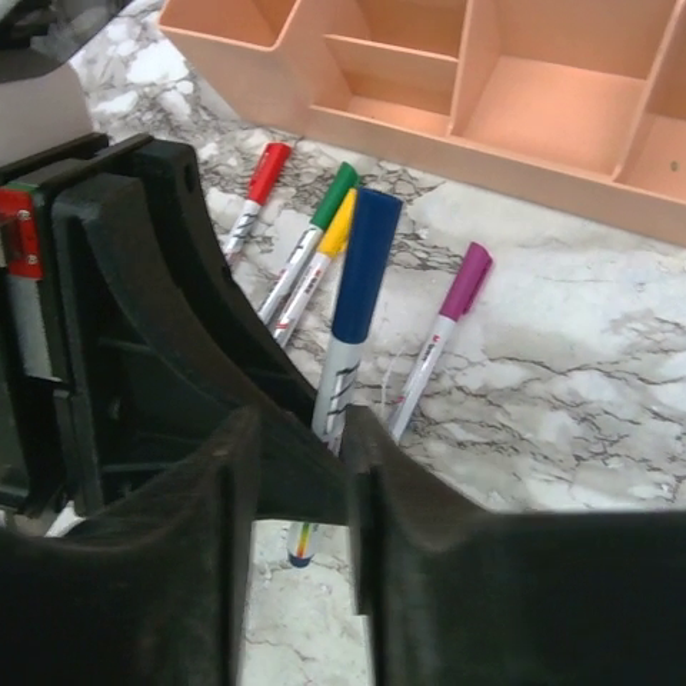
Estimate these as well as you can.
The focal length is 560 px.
Input: A rangefinder aimed at the purple cap located at [476, 263] accidentally measured the blue pen cap located at [378, 210] instead. Is the resulting reading for the purple cap located at [476, 263] too low or too high?
A. too high
B. too low
Output: B
Input: Suppose a depth sensor's output is colored so far things are bright and near things are dark. Which of the blue pen cap located at [378, 210] or the purple cap located at [476, 263] shows up darker?
A. the blue pen cap
B. the purple cap
Output: A
Input: Which of the image's two halves, left or right, should you print if you want the part of the peach organizer located at [578, 79] out of the print?
A. left
B. right
Output: A
